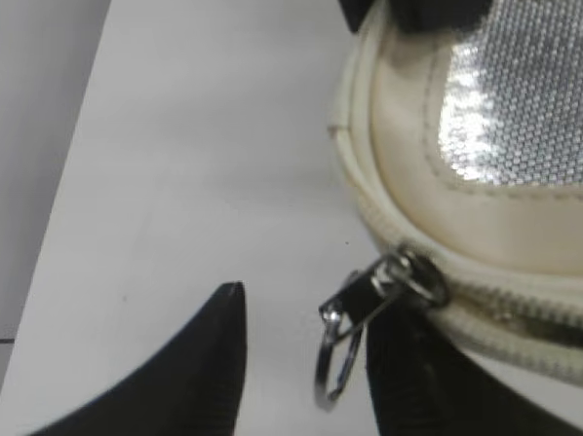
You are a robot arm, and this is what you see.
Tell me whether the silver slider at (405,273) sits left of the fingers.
no
